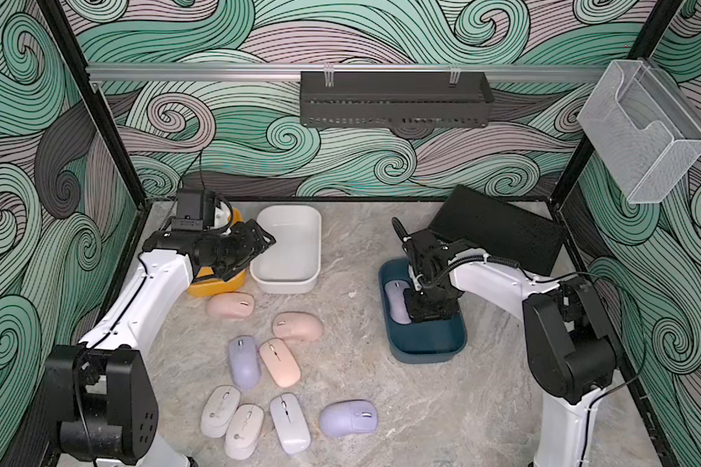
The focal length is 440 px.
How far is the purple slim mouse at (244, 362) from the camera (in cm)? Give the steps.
Actual size: about 10.6 cm
Opposite edges: (244, 336), (244, 388)
Size in the image = 388 - 336 = 52 px
Depth = focal length * actual size / size in the image = 440 * 10.6 / 52 = 89.7 cm
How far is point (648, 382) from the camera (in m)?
0.933
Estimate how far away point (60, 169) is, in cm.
92.0
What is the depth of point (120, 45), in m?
0.947
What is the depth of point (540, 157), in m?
1.181
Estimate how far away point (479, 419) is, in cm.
85.0
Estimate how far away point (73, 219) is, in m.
0.967
